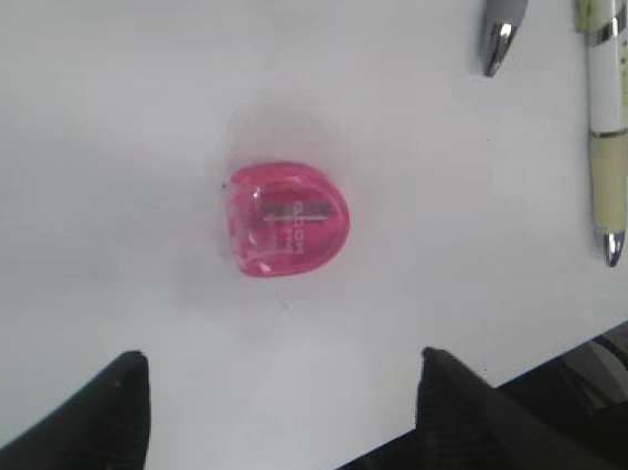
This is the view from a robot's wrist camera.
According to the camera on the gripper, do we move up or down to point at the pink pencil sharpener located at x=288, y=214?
up

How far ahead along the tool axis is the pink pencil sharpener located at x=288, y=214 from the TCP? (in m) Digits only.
0.070

